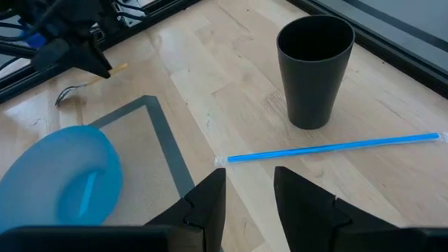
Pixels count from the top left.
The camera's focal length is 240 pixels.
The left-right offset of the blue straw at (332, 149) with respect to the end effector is 127 mm right.
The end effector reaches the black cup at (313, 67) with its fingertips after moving 74 mm right, 36 mm up and 146 mm forward.
